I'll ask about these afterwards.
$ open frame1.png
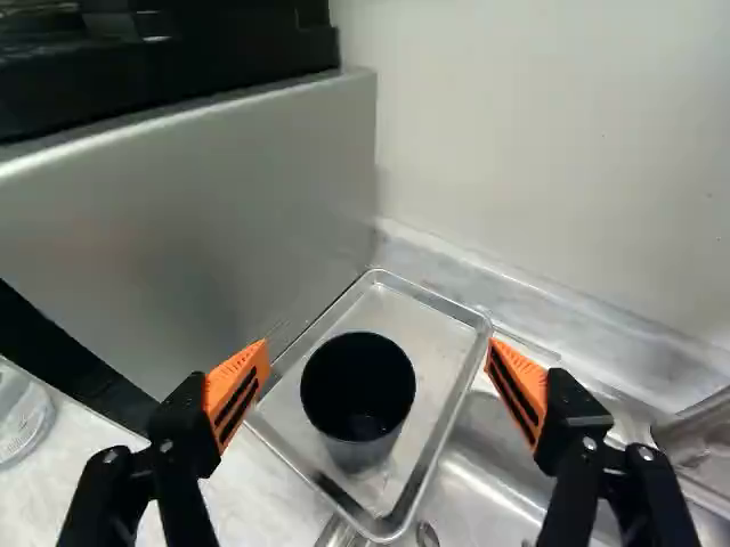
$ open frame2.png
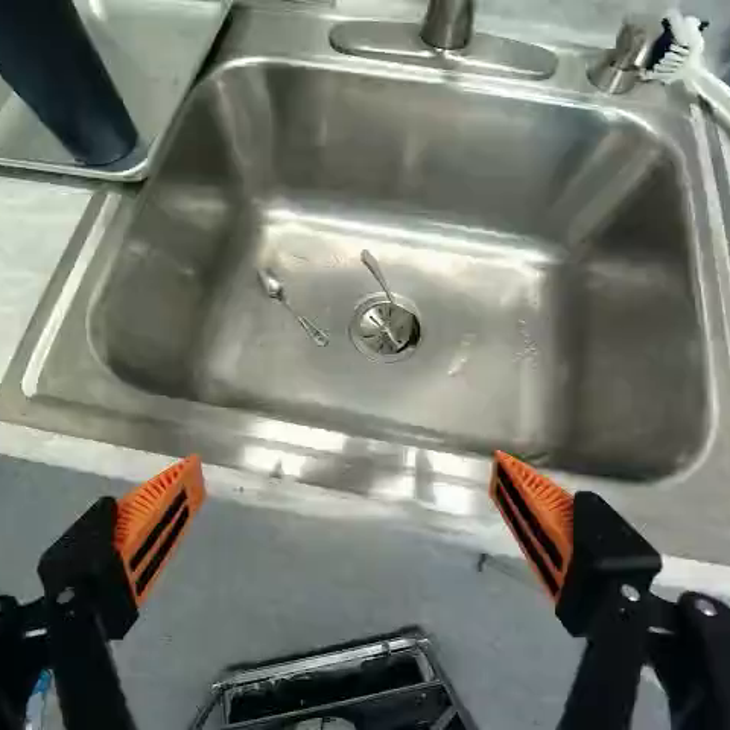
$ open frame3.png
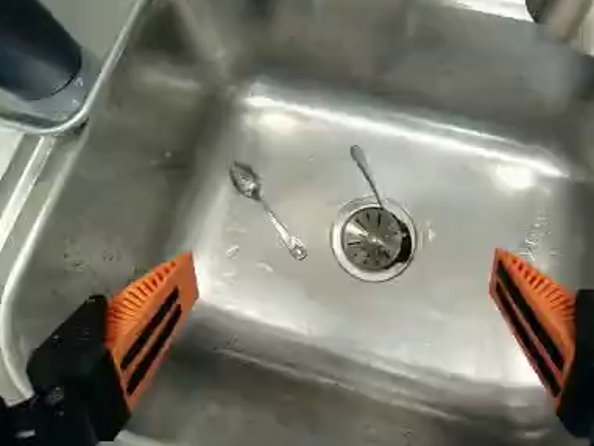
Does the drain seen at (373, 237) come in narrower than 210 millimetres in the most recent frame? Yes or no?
yes
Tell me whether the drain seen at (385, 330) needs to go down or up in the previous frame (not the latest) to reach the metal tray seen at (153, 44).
up
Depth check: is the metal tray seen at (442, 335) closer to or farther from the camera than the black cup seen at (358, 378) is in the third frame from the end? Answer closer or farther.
farther
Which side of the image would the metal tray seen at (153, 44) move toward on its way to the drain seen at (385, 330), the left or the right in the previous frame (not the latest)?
right
